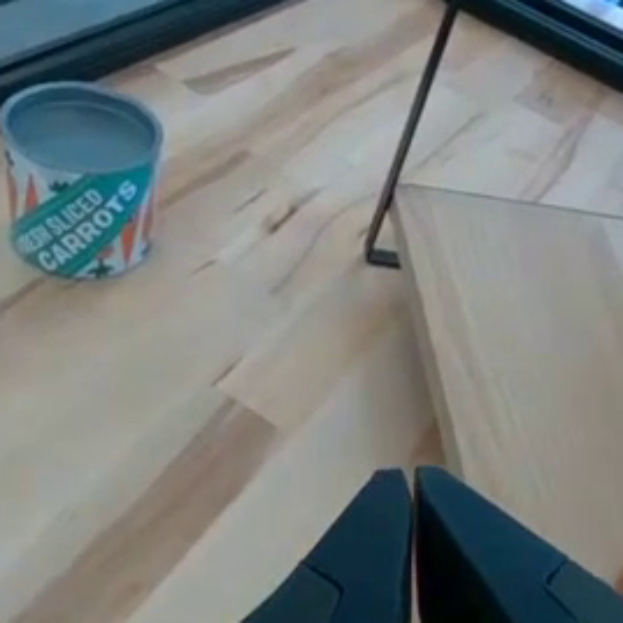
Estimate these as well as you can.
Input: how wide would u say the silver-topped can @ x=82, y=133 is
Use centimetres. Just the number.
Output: 5.9
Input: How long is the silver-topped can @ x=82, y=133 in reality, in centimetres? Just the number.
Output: 8.5
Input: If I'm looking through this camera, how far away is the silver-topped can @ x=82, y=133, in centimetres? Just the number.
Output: 31.6
